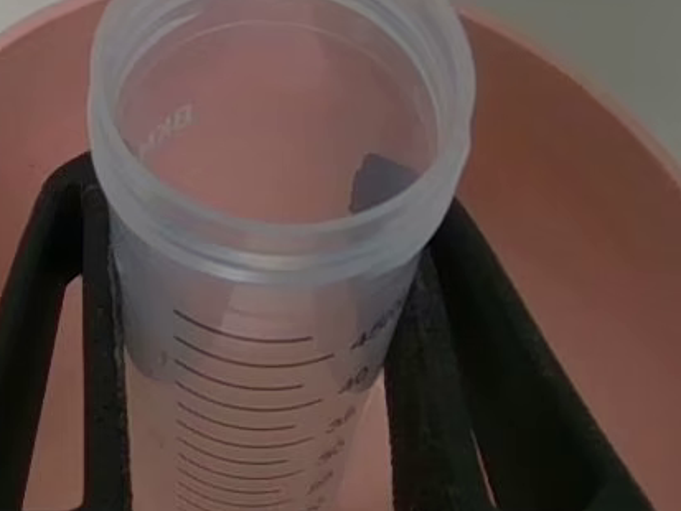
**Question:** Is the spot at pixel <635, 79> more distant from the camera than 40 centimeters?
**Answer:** no

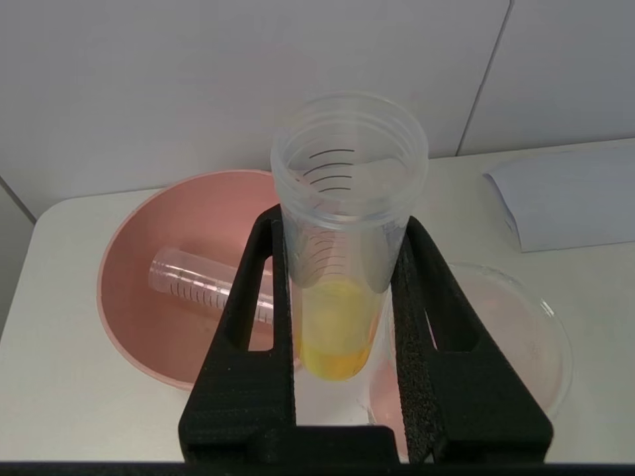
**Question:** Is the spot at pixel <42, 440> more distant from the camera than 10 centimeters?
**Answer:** yes

